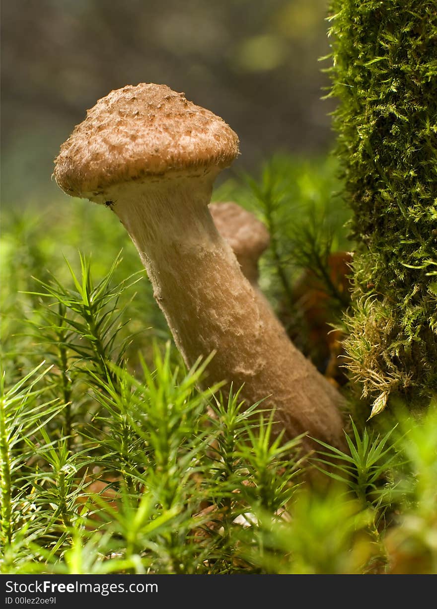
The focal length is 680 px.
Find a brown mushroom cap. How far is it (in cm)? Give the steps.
Position in the image: (142, 139)
Endpoints: (56, 159), (227, 124)
Span in pixels = sqrt((227 - 56)**2 + (159 - 124)**2) = 175 px
Real span ~ 3.9 cm
Depth = focal length * real span / span in pixels = 680 * 3.9 / 175 = 15.2 cm
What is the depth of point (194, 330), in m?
0.173
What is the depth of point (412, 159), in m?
0.159
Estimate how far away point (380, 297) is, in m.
0.172
